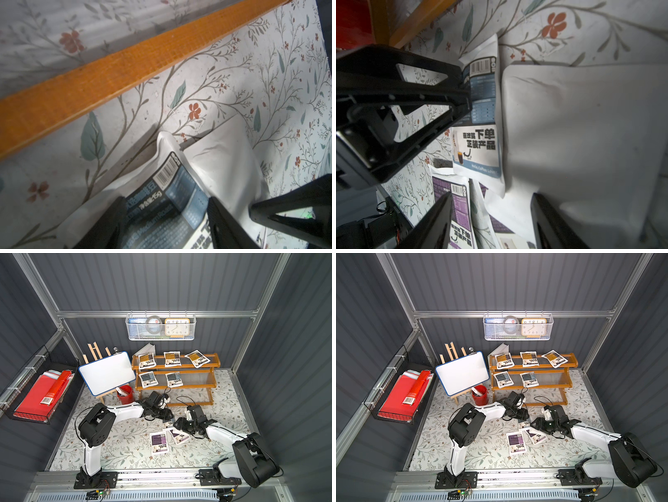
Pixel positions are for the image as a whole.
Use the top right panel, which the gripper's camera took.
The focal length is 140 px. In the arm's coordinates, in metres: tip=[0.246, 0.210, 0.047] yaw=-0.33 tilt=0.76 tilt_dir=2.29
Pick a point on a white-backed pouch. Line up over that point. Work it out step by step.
White-backed pouch: pixel (591, 129)
Going straight down, the gripper lands at: (514, 184)
Offset right in the image ≈ 0.048 m
Offset up in the image ≈ 0.047 m
Image right, in the arm's axes = (cos(yaw), sin(yaw)) = (cos(-0.33), sin(-0.33)) = (0.946, -0.324)
Image up, in the arm's axes = (-sin(yaw), cos(yaw)) = (0.324, 0.946)
Move = offset right × image right + offset up × image up = 0.048 × (0.946, -0.324) + 0.047 × (0.324, 0.946) = (0.061, 0.029) m
New position = tip + move = (0.246, 0.210) + (0.061, 0.029) = (0.307, 0.239) m
Length of the move = √(0.061² + 0.029²) = 0.068 m
Already lined up (within 0.02 m)? 0.068 ≥ 0.02, so no
